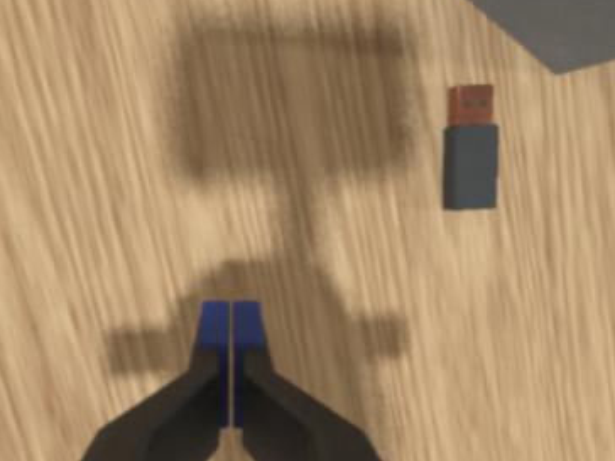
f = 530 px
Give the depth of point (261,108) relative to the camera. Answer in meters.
0.160 meters.
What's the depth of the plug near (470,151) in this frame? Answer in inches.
6.8 inches.
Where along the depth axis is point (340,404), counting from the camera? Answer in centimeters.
17.6 centimeters.
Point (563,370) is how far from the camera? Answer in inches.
7.9 inches.
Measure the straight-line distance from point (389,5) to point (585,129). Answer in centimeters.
7.8 centimeters.
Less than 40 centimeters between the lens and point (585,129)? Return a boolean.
True
